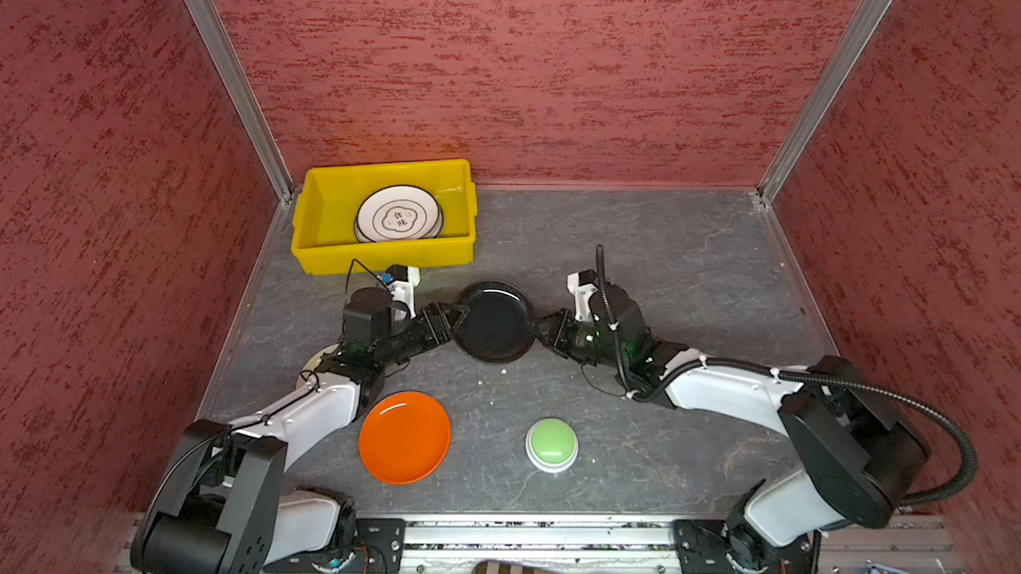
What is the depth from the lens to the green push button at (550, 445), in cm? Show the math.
Edges: (523, 445), (578, 445)
Physical size: about 9.1 cm
Size in the image = 578 - 523 = 55 px
Focal length: about 510 px
Depth = focal length * physical size / size in the image = 510 * 9.1 / 55 = 84.4 cm
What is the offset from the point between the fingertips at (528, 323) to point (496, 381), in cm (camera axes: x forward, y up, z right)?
5.7, -11.6, -5.6
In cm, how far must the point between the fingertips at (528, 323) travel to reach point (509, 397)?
14.6
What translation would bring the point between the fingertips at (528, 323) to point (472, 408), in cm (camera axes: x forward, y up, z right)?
2.2, -15.4, -9.9
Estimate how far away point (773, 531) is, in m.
0.620
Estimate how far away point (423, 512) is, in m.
0.788
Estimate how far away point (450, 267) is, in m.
1.102
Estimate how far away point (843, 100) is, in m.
1.027
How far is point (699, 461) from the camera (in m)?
0.842
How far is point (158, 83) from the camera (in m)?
0.826
